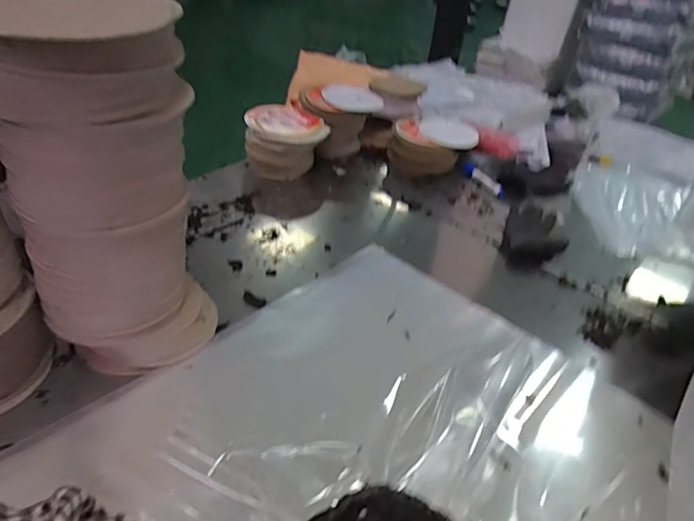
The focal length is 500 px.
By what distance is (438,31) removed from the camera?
1.860 metres

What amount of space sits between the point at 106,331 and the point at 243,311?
0.205m

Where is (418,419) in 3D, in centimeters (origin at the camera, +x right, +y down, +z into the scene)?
(7.7, 17.2, 53.2)

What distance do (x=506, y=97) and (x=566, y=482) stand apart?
1.274 metres

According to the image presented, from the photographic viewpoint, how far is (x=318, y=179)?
103.7 cm

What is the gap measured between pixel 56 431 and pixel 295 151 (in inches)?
25.16

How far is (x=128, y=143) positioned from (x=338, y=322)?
38.3 centimetres

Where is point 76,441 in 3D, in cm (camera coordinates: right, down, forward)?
(-27.7, 18.6, 50.8)

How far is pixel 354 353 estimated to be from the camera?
0.677 metres

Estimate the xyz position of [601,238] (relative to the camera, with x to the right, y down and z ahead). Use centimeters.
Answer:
(50.2, -4.4, 97.3)

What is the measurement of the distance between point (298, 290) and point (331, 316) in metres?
0.073

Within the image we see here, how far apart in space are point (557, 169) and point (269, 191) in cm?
70.6

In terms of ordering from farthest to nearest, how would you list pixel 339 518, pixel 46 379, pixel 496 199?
pixel 496 199 > pixel 46 379 > pixel 339 518

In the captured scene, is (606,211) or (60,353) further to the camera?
(606,211)

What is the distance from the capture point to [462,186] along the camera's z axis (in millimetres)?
1088

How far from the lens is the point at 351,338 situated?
0.691 meters

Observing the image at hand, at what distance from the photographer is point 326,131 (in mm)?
1022

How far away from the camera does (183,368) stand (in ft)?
1.984

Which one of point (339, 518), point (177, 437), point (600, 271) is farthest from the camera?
point (600, 271)

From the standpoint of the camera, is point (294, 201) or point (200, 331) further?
point (294, 201)

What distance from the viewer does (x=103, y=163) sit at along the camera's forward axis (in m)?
0.427

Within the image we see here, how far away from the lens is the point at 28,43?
332 mm

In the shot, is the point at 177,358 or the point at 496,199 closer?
the point at 177,358
